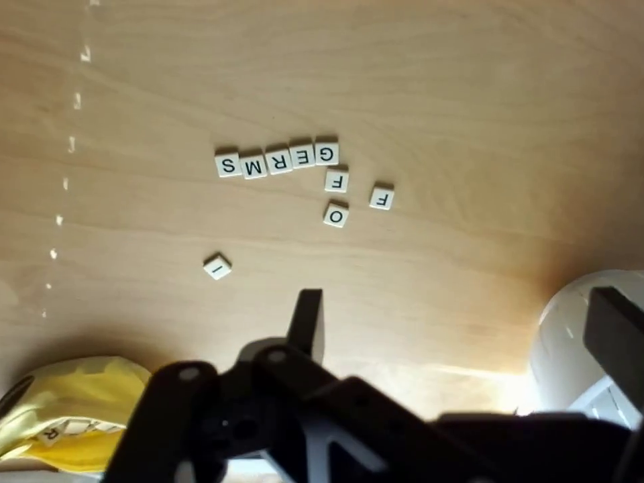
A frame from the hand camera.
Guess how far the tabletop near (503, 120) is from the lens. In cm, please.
The camera is 39.4cm from the tabletop near (503, 120).
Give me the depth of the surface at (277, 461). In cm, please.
Close to 11.3cm.
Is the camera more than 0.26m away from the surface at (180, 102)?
yes
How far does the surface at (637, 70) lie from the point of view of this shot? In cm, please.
Somewhere near 37.5cm.
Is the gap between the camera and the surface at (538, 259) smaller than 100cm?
yes
